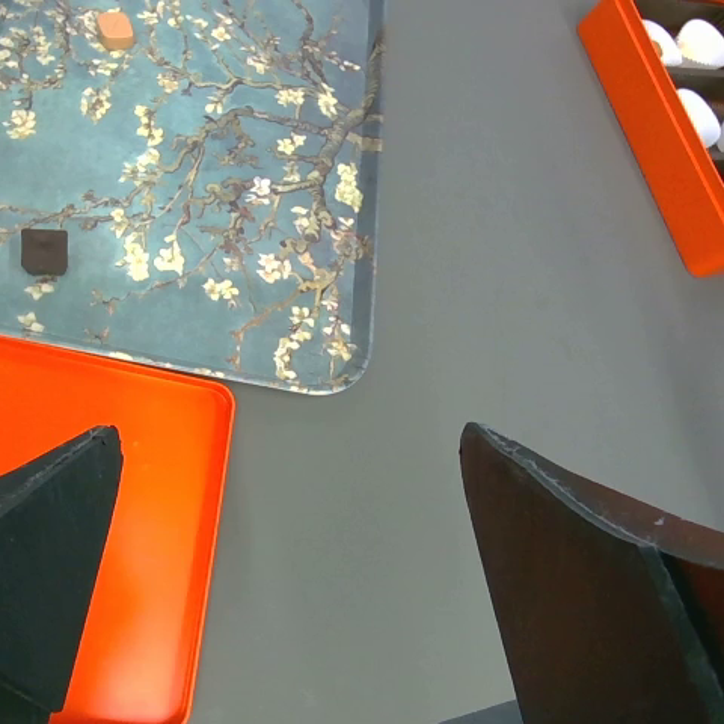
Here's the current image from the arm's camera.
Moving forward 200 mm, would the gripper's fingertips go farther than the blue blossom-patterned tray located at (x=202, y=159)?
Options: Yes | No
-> No
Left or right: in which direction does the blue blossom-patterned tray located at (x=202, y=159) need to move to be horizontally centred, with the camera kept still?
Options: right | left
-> right
